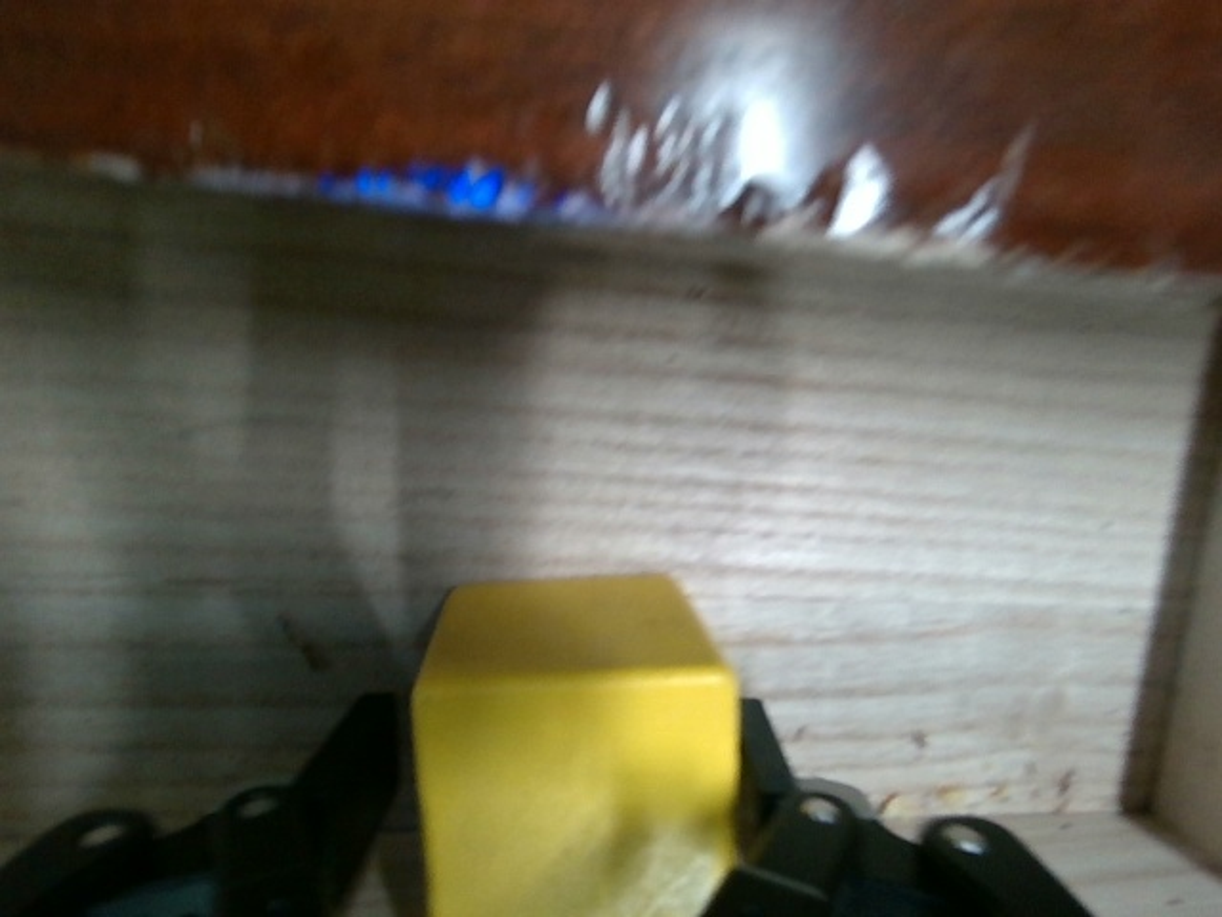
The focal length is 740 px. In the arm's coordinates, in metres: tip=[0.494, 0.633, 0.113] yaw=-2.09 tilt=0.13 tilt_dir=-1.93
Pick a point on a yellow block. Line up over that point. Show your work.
Yellow block: at (575, 702)
Spot straight below the gripper: (567, 730)
Offset right in the picture ≈ -0.001 m
Offset up in the picture ≈ 0.027 m
Picture right, in the arm's axes = (cos(yaw), sin(yaw)) = (cos(-2.09), sin(-2.09)) = (-0.496, -0.868)
Picture up, in the arm's axes = (-sin(yaw), cos(yaw)) = (0.868, -0.496)
Move = offset right × picture right + offset up × picture up = -0.001 × (-0.496, -0.868) + 0.027 × (0.868, -0.496) = (0.024, -0.013) m
Target = tip + move = (0.494, 0.633) + (0.024, -0.013) = (0.518, 0.620) m
Distance to move = √(0.024² + (-0.013)²) = 0.027 m
Lined up already (within 0.02 m)? 0.027 ≥ 0.02, so no
